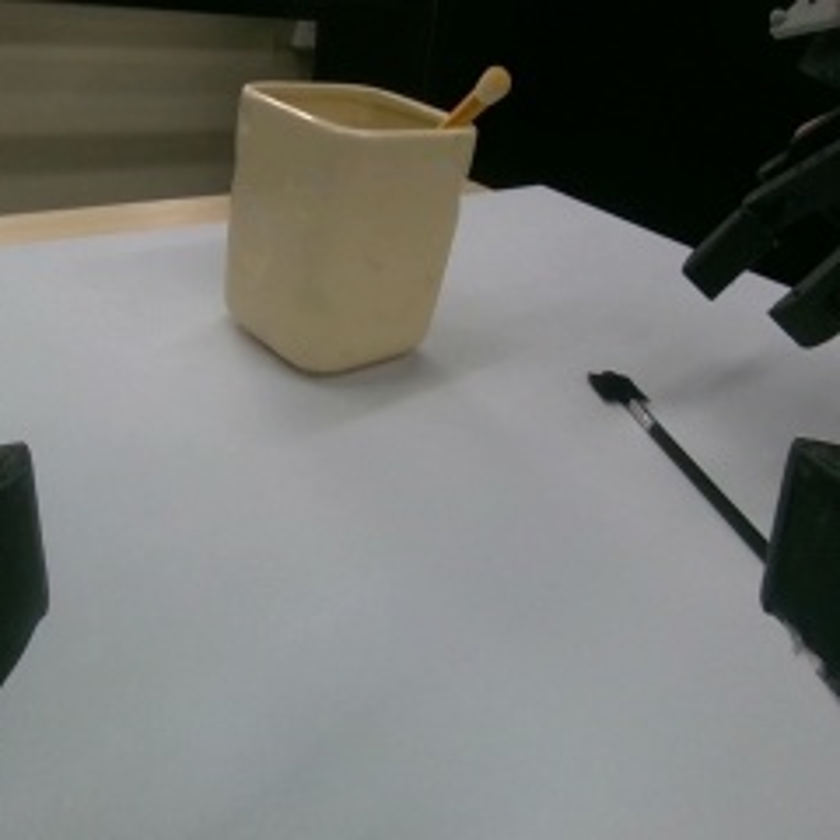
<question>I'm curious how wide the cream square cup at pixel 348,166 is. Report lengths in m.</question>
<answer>0.098 m</answer>
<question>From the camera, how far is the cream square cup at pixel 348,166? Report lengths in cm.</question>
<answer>28.7 cm</answer>
